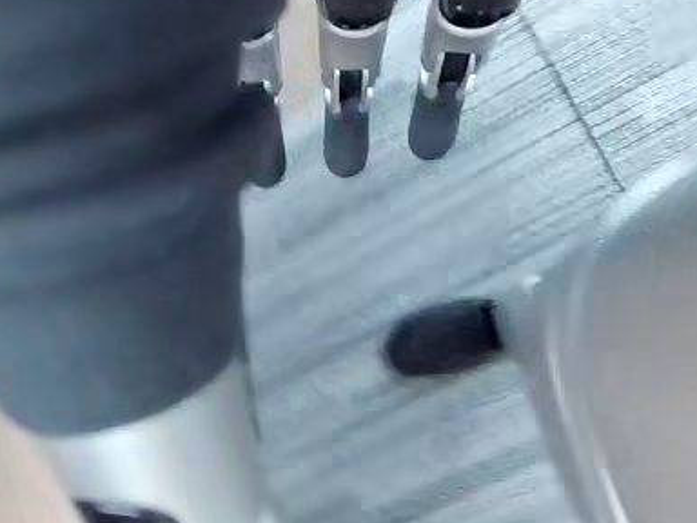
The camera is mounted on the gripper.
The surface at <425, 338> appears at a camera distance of 57.2 cm.
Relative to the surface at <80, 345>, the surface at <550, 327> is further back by 8.1 cm.
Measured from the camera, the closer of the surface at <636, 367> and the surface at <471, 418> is the surface at <636, 367>.
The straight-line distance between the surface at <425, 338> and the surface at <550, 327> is 43.4 cm.
